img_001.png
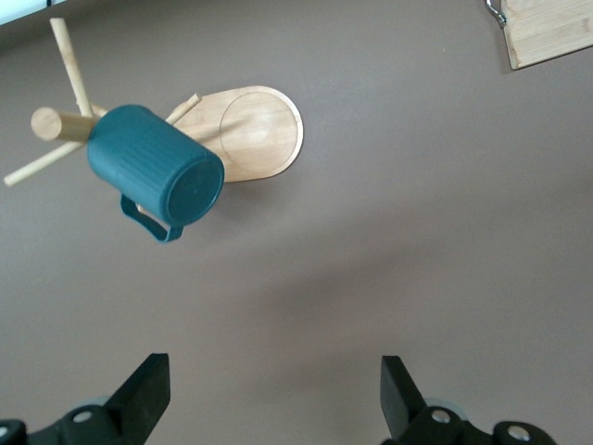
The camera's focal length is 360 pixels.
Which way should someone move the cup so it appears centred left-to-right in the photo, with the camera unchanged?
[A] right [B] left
A
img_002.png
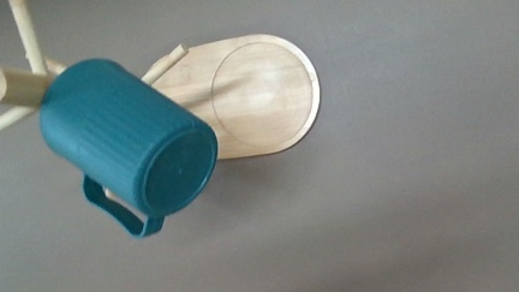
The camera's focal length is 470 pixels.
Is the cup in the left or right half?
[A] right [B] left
B
